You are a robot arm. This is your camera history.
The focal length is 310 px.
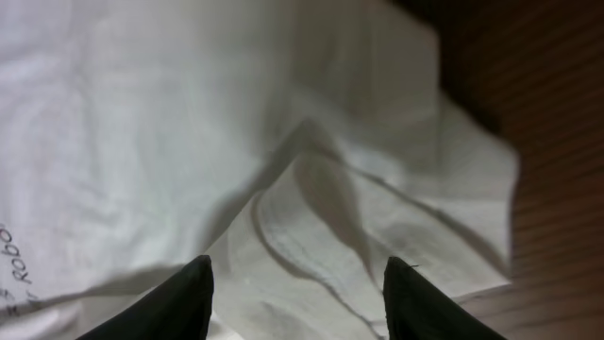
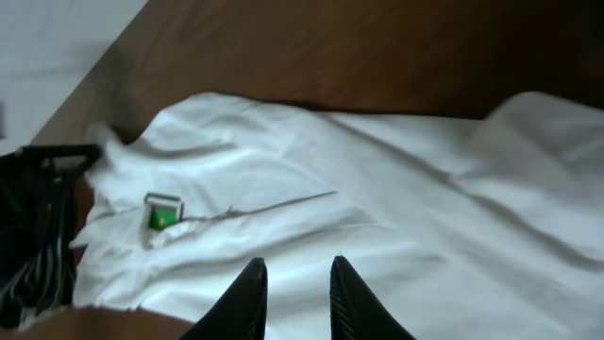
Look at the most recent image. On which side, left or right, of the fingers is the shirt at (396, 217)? right
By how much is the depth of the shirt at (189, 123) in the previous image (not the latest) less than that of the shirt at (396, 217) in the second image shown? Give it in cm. 6.4
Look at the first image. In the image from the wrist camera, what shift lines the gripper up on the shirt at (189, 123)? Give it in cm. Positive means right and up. [-4.9, +3.3]
